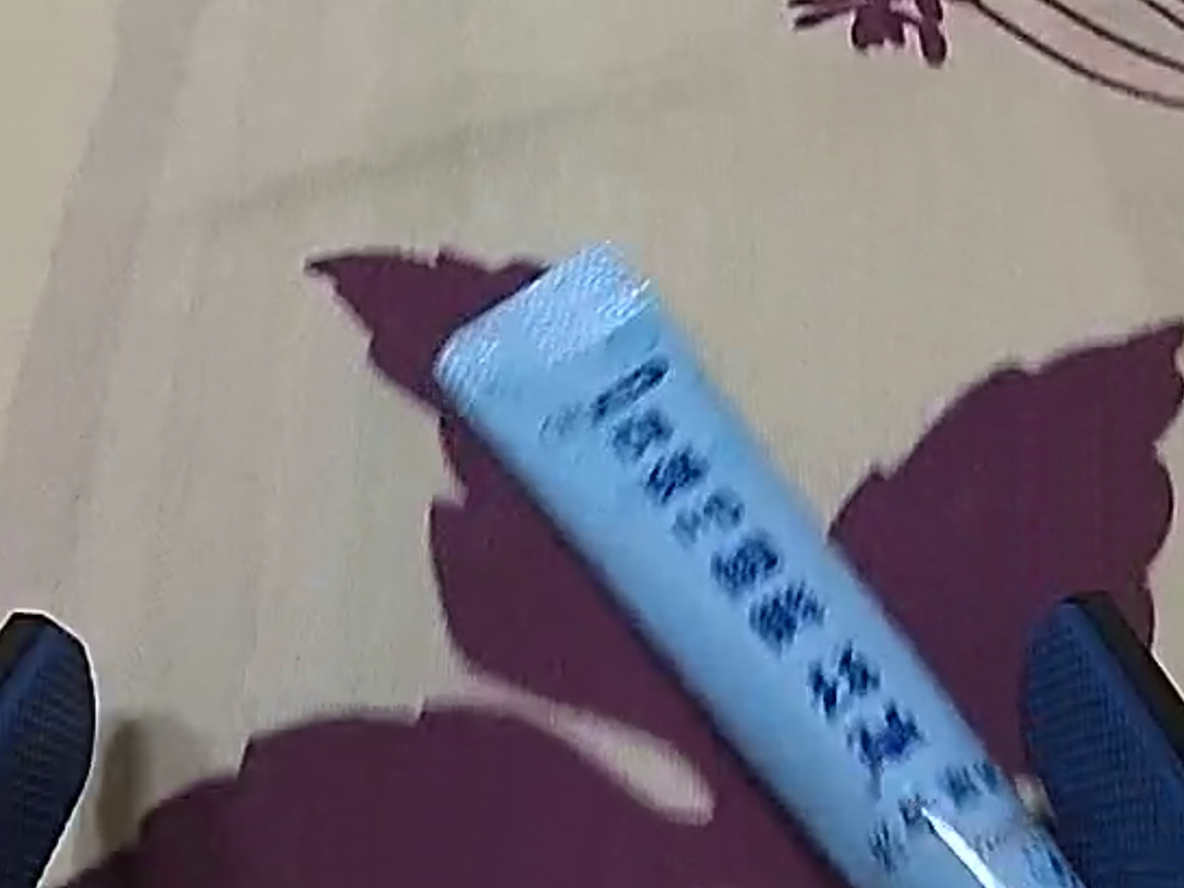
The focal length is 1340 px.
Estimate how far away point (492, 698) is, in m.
0.120
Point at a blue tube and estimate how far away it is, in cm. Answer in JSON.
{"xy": [578, 381], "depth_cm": 13.3}
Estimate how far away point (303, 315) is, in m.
0.150
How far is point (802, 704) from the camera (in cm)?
10.9
